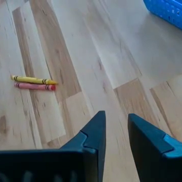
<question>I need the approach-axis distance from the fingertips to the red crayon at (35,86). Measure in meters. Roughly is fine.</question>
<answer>0.16</answer>
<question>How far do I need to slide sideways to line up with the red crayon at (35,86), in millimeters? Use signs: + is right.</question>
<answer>-125</answer>
